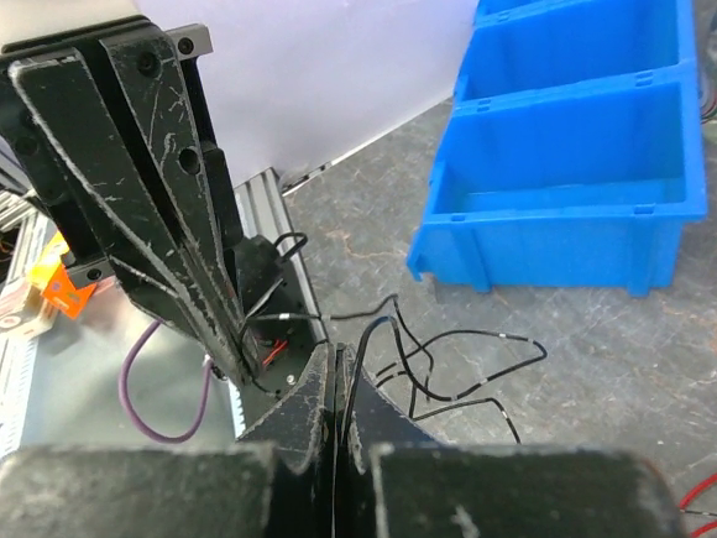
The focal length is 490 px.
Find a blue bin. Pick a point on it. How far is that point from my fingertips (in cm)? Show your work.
Where the fingertips would meet: pixel (334, 357), depth ≈ 14.9 cm
Blue bin: pixel (566, 184), depth ≈ 50.7 cm
Forward = object depth − fingertip depth = 50.7 − 14.9 = 35.8 cm
Right of the fingertips ≈ 24.0 cm
Down from the fingertips ≈ -13.7 cm
Distance = √(forward² + right² + down²) = √(35.8² + 24.0² + (-13.7)²) = 45.2 cm
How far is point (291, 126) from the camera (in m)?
0.739
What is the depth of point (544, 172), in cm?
50.3
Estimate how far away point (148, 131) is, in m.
0.163
